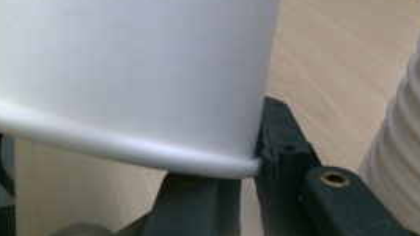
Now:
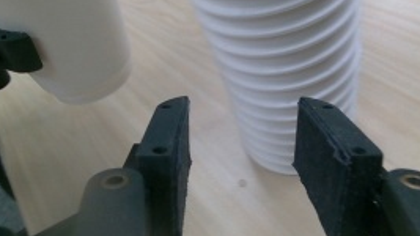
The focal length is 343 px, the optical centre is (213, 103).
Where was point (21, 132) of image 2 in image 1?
hidden
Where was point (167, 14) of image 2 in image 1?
hidden
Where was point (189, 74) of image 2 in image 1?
hidden
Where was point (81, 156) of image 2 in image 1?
[116, 168]
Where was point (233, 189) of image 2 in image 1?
out of view
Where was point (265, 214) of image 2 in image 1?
out of view
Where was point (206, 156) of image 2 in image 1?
out of view
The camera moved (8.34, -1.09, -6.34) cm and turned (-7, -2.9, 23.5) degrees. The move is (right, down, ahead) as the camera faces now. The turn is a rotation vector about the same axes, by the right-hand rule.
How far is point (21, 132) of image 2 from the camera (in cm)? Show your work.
In image 1: hidden, so can't triangulate
Estimated depth ≈ 36.3 cm
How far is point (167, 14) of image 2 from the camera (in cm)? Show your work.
In image 1: hidden, so can't triangulate
Estimated depth ≈ 43.5 cm
